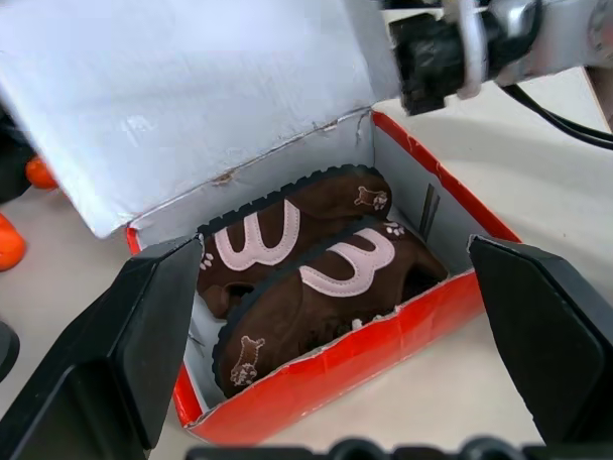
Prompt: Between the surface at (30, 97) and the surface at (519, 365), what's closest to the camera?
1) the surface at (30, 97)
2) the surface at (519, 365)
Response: 2

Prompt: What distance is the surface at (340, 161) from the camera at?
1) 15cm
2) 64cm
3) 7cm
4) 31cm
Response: 4

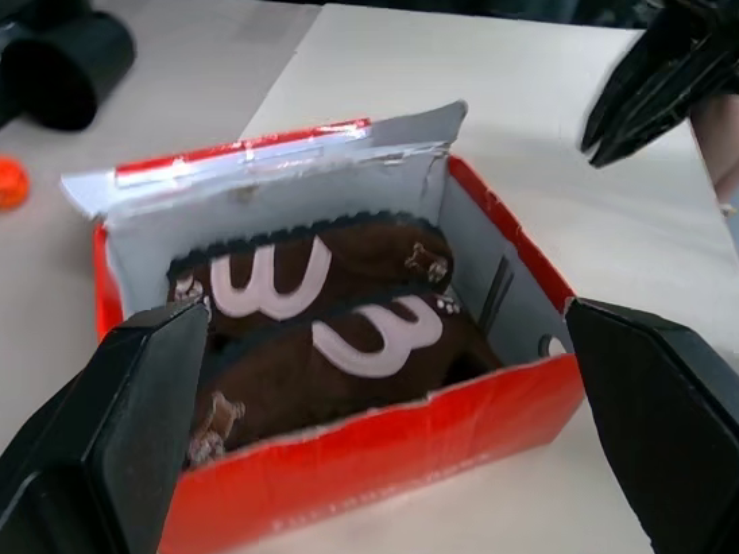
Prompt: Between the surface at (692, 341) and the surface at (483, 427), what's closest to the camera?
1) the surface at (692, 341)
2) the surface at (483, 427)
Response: 1

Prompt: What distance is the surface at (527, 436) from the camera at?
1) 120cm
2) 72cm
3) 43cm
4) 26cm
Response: 4

